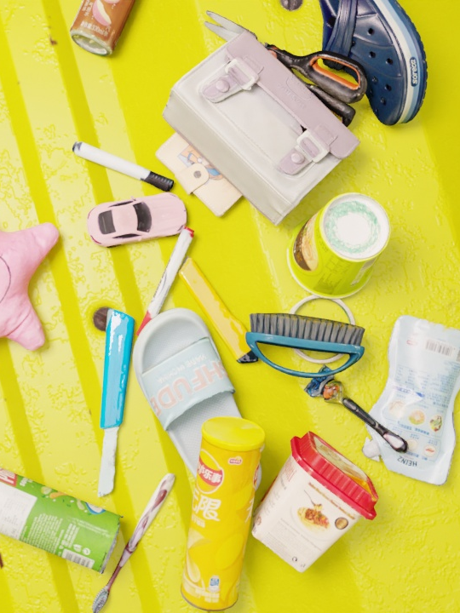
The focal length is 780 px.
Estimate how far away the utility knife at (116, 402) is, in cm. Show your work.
Edges: (122, 311), (103, 496)
True size parallel to the image plane ≈ 22.4 cm
Size in the image = √((122 − 103)² + (496 − 311)²) = 186 px
Distance from the camera = focal length × true size ÷ size in the image = 780 × 22.4 ÷ 186 = 93.9 cm
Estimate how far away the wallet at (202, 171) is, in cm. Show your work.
Edges: (164, 142), (230, 208)
True size parallel to the image plane ≈ 11.6 cm
Size in the image = √((230 − 164)² + (208 − 142)²) = 93 px
Distance from the camera = focal length × true size ÷ size in the image = 780 × 11.6 ÷ 93 = 97.3 cm
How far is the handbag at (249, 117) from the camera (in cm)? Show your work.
Edges: (196, 65), (316, 185)
True size parallel to the image plane ≈ 20.2 cm
Size in the image = √((316 − 196)² + (185 − 65)²) = 170 px
Distance from the camera = focal length × true size ÷ size in the image = 780 × 20.2 ÷ 170 = 92.7 cm
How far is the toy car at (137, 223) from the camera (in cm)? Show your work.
Edges: (87, 227), (186, 209)
True size parallel to the image plane ≈ 12.3 cm
Size in the image = √((186 − 87)² + (227 − 209)²) = 101 px
Distance from the camera = focal length × true size ÷ size in the image = 780 × 12.3 ÷ 101 = 95.0 cm
